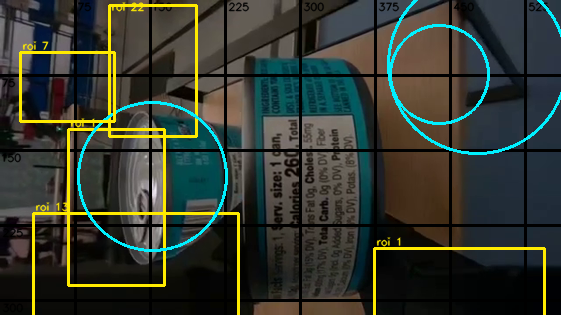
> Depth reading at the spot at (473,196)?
0.220 meters
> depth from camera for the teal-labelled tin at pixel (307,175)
0.067 meters
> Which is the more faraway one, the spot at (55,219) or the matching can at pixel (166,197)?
the spot at (55,219)
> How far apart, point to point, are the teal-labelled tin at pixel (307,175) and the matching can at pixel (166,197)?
0.087 meters
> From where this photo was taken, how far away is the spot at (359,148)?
0.070 meters
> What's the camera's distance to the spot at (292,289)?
0.075 meters
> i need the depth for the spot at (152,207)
0.147 meters
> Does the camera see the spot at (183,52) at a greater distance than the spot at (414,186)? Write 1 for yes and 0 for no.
1
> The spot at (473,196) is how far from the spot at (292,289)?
0.206 meters
